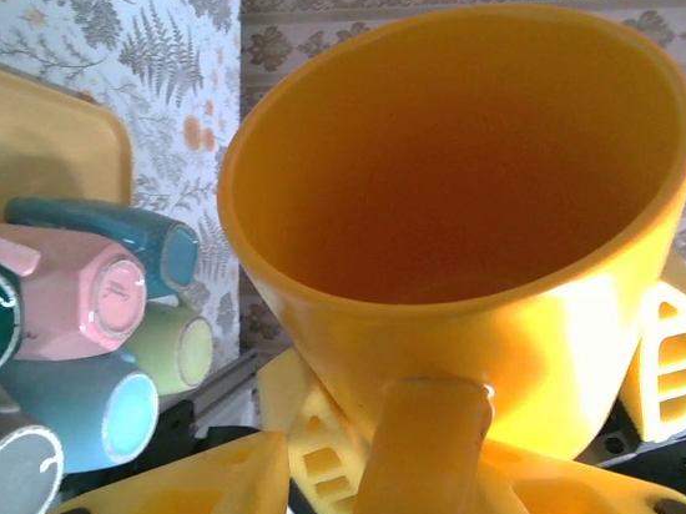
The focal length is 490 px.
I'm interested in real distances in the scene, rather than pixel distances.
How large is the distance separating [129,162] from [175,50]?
0.168m

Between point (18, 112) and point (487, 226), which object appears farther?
point (18, 112)

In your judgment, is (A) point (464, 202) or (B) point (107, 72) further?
(B) point (107, 72)

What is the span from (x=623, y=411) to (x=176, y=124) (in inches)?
20.37

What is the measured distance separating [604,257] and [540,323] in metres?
0.012

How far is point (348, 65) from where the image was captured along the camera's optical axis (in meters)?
0.108

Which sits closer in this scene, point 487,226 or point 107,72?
point 487,226

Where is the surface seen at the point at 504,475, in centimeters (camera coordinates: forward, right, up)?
(6.9, 2.4, -3.2)

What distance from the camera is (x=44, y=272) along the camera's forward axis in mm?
257

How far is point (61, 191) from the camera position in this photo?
385 mm

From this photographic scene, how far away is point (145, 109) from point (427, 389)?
0.497 metres

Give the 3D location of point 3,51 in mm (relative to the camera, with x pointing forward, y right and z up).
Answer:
(338, -228, 138)

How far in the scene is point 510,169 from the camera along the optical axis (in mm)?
119

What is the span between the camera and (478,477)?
71 mm

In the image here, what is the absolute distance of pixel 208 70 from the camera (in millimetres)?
616

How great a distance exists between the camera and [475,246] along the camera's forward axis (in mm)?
137

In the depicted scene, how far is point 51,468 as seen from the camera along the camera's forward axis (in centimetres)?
24.8

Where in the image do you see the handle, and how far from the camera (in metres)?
(417, 473), 0.063 metres
